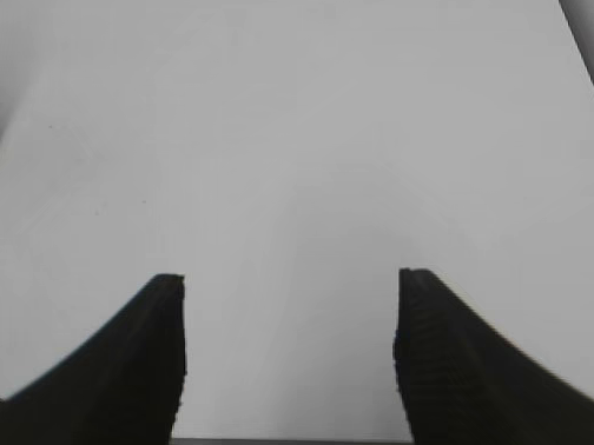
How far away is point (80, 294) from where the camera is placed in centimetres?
38.3

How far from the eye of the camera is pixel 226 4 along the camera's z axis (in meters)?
0.554

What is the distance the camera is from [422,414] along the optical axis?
0.347 ft

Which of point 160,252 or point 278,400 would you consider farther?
point 160,252

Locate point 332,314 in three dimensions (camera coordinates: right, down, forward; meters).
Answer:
(0.023, 0.060, 0.377)

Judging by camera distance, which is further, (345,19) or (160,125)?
(345,19)

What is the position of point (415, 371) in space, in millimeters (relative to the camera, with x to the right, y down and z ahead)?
(22, 27, 108)

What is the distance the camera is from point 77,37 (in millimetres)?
524

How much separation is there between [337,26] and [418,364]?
48.2cm

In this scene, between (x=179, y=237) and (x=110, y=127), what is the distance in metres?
0.123

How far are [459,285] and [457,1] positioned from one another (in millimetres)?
314

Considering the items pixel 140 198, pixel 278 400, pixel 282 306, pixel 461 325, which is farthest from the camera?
pixel 140 198

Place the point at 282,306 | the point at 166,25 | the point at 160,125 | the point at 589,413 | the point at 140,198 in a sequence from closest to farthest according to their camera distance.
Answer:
1. the point at 589,413
2. the point at 282,306
3. the point at 140,198
4. the point at 160,125
5. the point at 166,25

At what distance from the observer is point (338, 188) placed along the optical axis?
433mm

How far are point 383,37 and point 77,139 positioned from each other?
285mm

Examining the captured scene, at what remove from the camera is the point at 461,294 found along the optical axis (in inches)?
15.19

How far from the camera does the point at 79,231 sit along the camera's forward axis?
410mm

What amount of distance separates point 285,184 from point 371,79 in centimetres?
13.7

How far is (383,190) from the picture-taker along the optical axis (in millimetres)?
433

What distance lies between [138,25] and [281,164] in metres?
0.214

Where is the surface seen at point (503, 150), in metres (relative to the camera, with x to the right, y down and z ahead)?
(0.164, -0.057, 0.456)

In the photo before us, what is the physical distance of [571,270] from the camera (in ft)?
1.302

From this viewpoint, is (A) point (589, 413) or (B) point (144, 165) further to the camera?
(B) point (144, 165)
